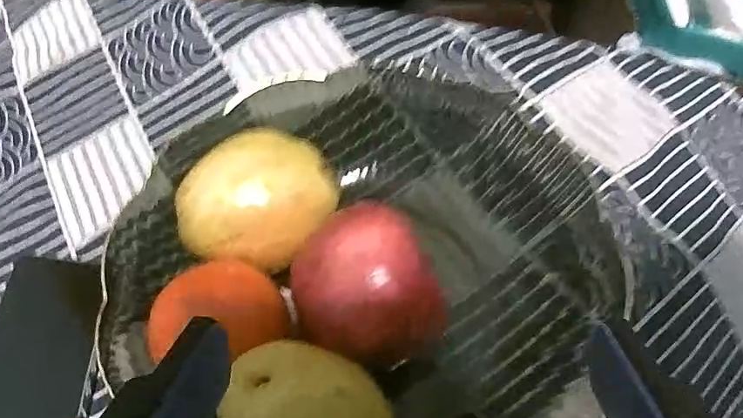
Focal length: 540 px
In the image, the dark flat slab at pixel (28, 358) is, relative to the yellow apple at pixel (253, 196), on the left.
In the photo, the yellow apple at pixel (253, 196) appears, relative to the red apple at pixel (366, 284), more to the left.
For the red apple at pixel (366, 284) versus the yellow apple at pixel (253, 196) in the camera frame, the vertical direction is down.
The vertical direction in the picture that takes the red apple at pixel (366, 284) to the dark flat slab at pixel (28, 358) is down.
